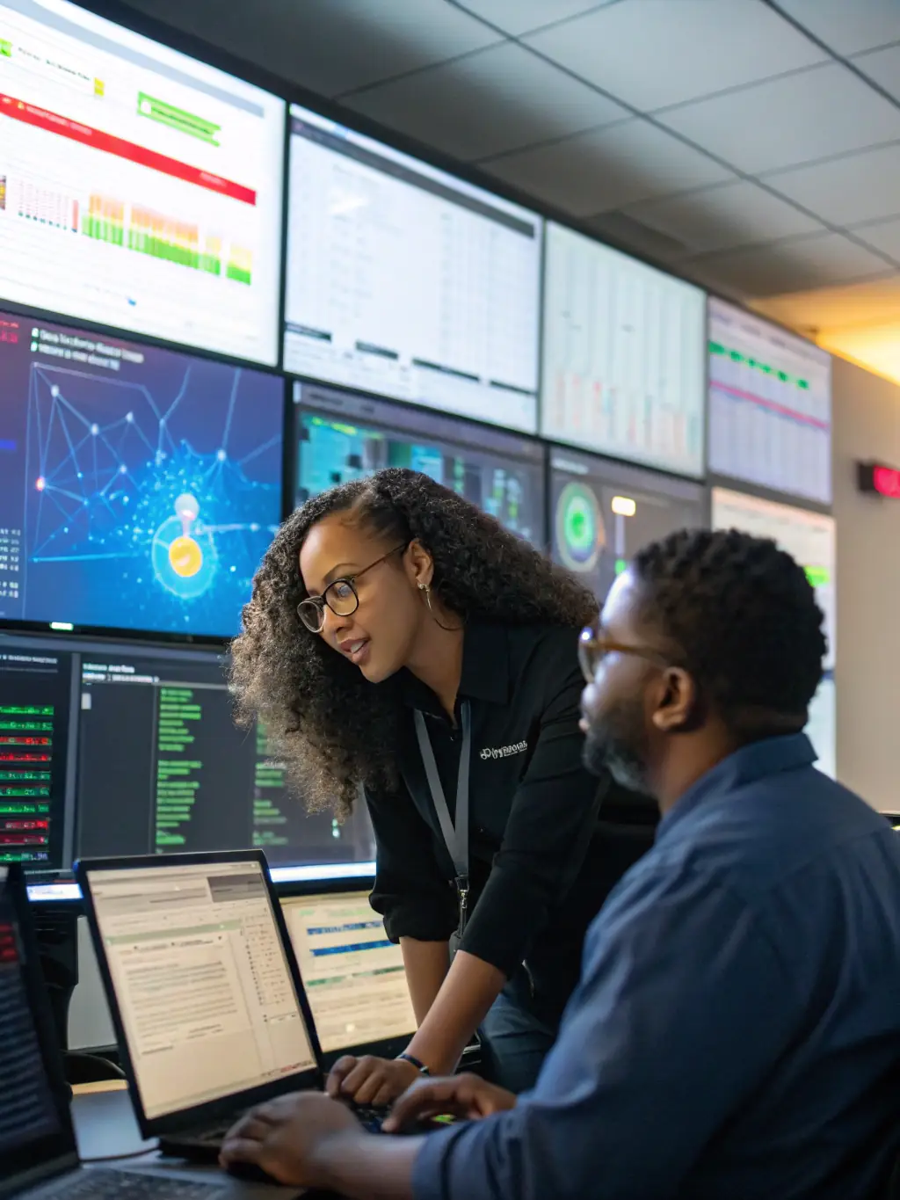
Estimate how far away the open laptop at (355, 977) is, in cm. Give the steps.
Opposite edges: (332, 891), (377, 1054)
Physical size: about 26.5 cm
Size in the image = sqrt((377 - 332)^2 + (1054 - 891)^2) = 169 px
Focal length: about 1320 px
Depth = focal length * physical size / size in the image = 1320 * 26.5 / 169 = 207.0 cm
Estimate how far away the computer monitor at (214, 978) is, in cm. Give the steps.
Opposite edges: (158, 855), (226, 1129)
Physical size: about 30.4 cm
Size in the image = sqrt((226 - 158)^2 + (1129 - 855)^2) = 282 px
Depth = focal length * physical size / size in the image = 1320 * 30.4 / 282 = 142.3 cm
